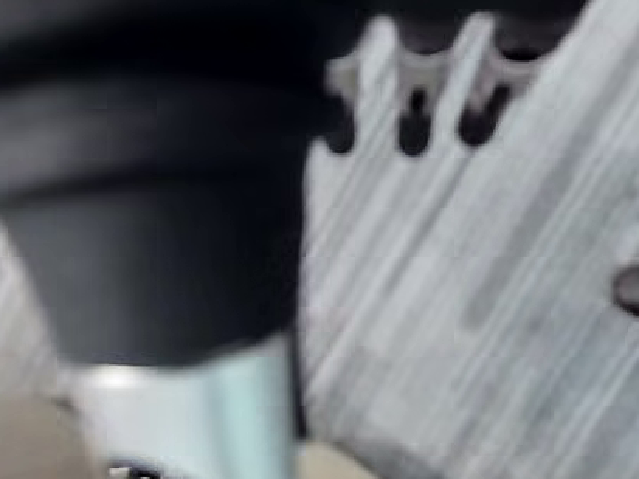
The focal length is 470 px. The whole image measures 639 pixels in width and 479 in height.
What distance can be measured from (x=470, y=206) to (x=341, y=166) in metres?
0.197

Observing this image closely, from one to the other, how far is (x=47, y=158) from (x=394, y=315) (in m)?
0.596

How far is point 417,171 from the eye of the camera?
0.625 meters

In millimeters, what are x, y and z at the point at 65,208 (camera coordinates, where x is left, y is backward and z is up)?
(21, -40, 3)

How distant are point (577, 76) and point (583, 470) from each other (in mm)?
455

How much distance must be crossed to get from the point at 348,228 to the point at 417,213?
0.334 feet

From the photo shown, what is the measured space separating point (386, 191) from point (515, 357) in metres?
0.267

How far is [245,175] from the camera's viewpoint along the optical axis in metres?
0.046

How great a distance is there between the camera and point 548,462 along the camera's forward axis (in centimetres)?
50.9

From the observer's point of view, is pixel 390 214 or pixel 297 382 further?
pixel 390 214

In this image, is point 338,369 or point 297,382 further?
point 338,369

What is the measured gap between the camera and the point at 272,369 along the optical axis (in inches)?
1.98

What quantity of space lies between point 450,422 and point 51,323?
0.587 metres

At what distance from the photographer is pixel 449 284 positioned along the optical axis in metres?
0.586

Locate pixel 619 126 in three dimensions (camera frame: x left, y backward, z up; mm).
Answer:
(-347, -528, 131)

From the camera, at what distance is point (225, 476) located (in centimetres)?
5.3

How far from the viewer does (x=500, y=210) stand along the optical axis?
22.36 inches

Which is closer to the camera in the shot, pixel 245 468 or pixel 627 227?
pixel 245 468

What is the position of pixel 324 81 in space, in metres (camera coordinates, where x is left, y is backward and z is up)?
(-0.001, -0.051, 0.017)

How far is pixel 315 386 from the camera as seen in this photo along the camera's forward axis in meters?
0.648

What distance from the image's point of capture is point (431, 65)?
12.6 centimetres
